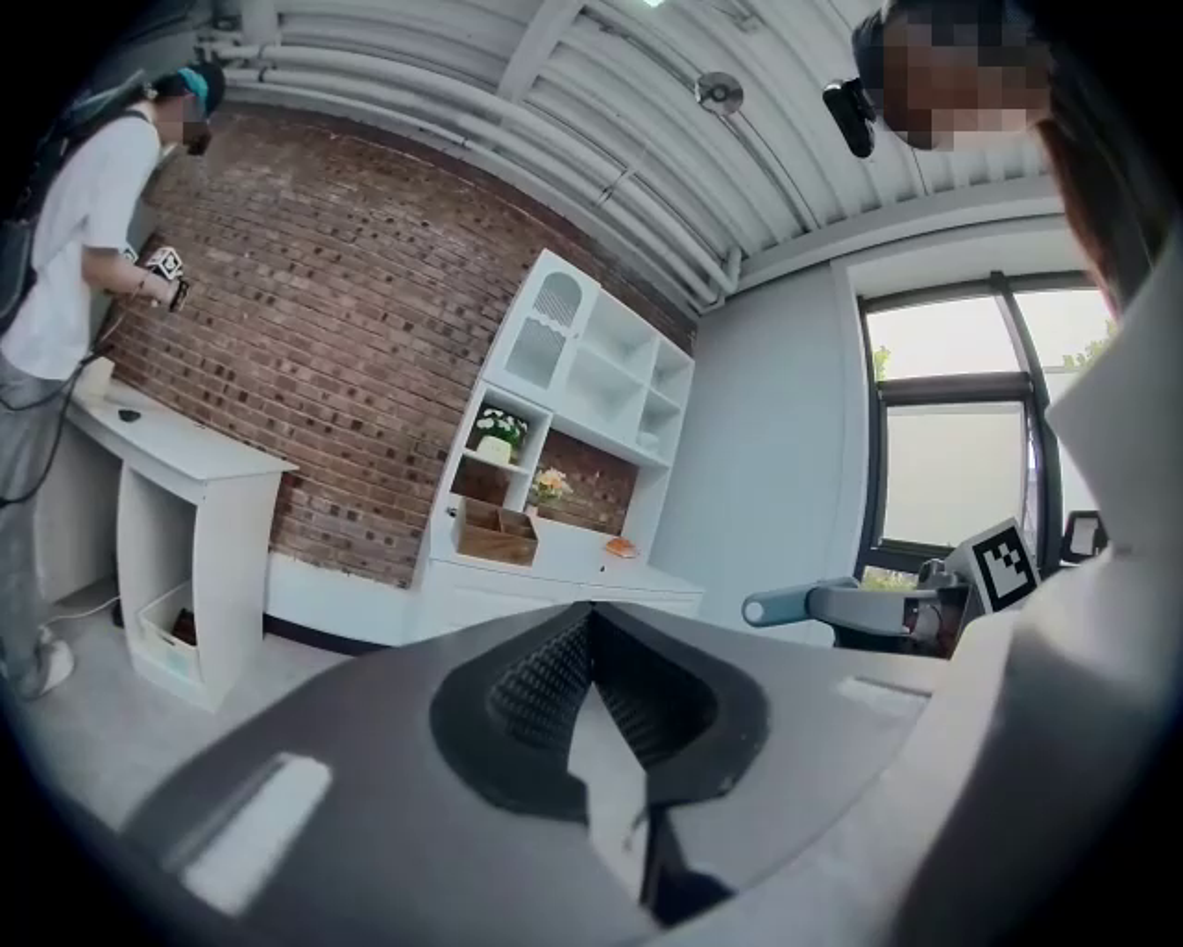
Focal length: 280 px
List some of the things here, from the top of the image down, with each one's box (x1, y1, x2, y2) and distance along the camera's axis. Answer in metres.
- white cabinet: [484, 252, 599, 405]; 1.010 m
- white cabinet: [553, 290, 693, 468]; 1.402 m
- white cabinet: [442, 381, 553, 510]; 1.131 m
- potted plant with white flowers: [475, 407, 529, 464]; 1.008 m
- white desk: [407, 496, 702, 644]; 0.566 m
- wooden box: [457, 498, 538, 566]; 0.616 m
- white cabinet: [414, 562, 580, 640]; 0.563 m
- white cabinet: [580, 586, 701, 618]; 1.007 m

